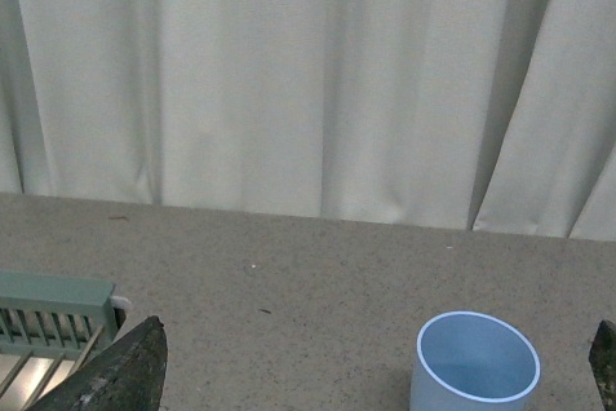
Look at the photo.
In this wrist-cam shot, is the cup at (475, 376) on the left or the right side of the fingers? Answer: Right
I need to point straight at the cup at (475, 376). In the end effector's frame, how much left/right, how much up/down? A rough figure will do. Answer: 10 centimetres to the right and 21 centimetres down
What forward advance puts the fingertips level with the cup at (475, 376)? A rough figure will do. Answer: Approximately 20 centimetres
